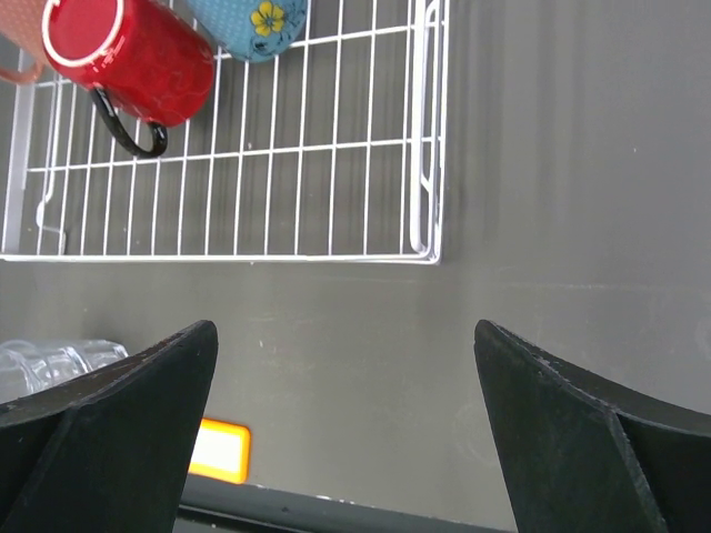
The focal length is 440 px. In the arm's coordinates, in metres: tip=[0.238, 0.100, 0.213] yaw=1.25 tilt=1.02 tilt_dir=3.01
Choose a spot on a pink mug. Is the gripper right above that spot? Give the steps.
Pink mug: at (28, 19)
Where the gripper would land: (425, 325)
Offset right in the picture ≈ -0.274 m
Offset up in the picture ≈ 0.226 m
Picture right, in the arm's axes = (cos(yaw), sin(yaw)) = (cos(1.25), sin(1.25)) = (0.315, 0.949)
Picture up, in the arm's axes = (-sin(yaw), cos(yaw)) = (-0.949, 0.315)
Move = offset right * picture right + offset up * picture up = -0.274 * (0.315, 0.949) + 0.226 * (-0.949, 0.315) = (-0.301, -0.189) m
Goal = tip + move = (0.238, 0.100) + (-0.301, -0.189) = (-0.063, -0.089) m
Distance to move = sqrt((-0.301)^2 + (-0.189)^2) = 0.355 m
Lined up (within 0.02 m)? 0.355 >= 0.02, so no
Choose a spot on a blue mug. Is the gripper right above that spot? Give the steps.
Blue mug: at (256, 30)
Where the gripper would land: (425, 325)
Offset right in the picture ≈ -0.108 m
Offset up in the picture ≈ 0.213 m
Picture right, in the arm's axes = (cos(yaw), sin(yaw)) = (cos(1.25), sin(1.25)) = (0.315, 0.949)
Picture up, in the arm's axes = (-sin(yaw), cos(yaw)) = (-0.949, 0.315)
Move = offset right * picture right + offset up * picture up = -0.108 * (0.315, 0.949) + 0.213 * (-0.949, 0.315) = (-0.236, -0.035) m
Goal = tip + move = (0.238, 0.100) + (-0.236, -0.035) = (0.002, 0.065) m
Distance to move = sqrt((-0.236)^2 + (-0.035)^2) = 0.239 m
Lined up (within 0.02 m)? 0.239 >= 0.02, so no
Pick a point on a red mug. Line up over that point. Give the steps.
Red mug: at (141, 61)
Where the gripper would land: (425, 325)
Offset right in the picture ≈ -0.176 m
Offset up in the picture ≈ 0.181 m
Picture right, in the arm's axes = (cos(yaw), sin(yaw)) = (cos(1.25), sin(1.25)) = (0.315, 0.949)
Picture up, in the arm's axes = (-sin(yaw), cos(yaw)) = (-0.949, 0.315)
Move = offset right * picture right + offset up * picture up = -0.176 * (0.315, 0.949) + 0.181 * (-0.949, 0.315) = (-0.227, -0.110) m
Goal = tip + move = (0.238, 0.100) + (-0.227, -0.110) = (0.011, -0.010) m
Distance to move = sqrt((-0.227)^2 + (-0.110)^2) = 0.252 m
Already lined up (within 0.02 m)? 0.252 >= 0.02, so no
